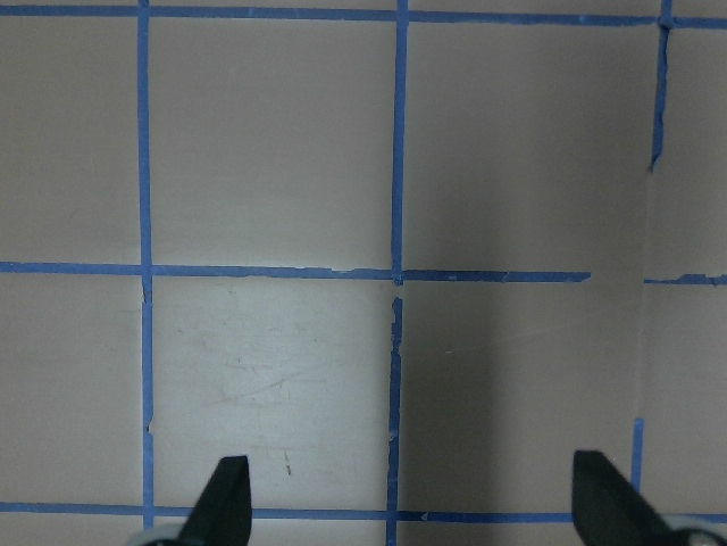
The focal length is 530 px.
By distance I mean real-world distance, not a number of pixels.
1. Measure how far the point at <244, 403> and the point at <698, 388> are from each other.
44.5 centimetres
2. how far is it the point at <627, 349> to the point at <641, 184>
15.9 centimetres
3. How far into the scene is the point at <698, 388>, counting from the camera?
51.6 centimetres
